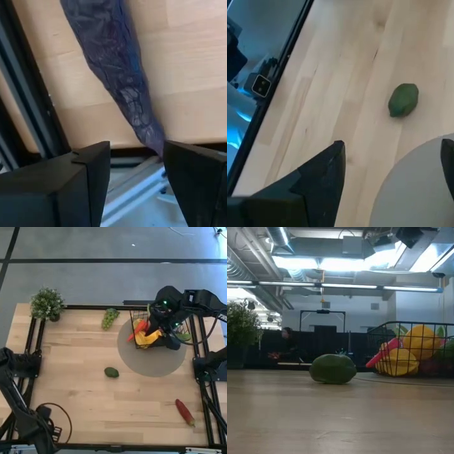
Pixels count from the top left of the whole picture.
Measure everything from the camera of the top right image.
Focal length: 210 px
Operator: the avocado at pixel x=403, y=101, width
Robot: 5.4 cm
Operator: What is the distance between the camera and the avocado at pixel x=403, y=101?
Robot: 39.9 cm
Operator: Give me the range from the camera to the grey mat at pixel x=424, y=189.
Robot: 36.9 cm
